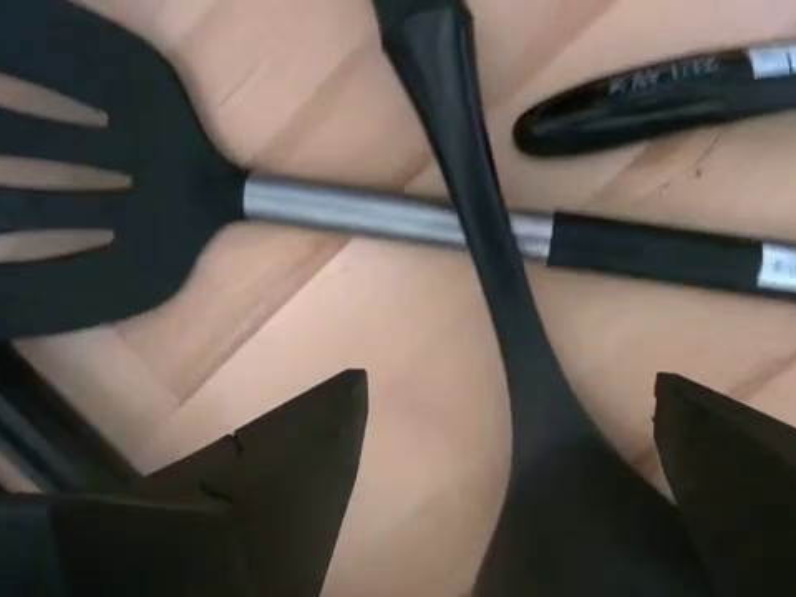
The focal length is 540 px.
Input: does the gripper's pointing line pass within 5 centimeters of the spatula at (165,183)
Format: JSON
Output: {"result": false}
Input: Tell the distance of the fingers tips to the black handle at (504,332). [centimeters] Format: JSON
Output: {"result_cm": 6.5}
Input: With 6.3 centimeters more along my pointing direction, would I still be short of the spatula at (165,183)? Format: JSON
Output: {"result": true}
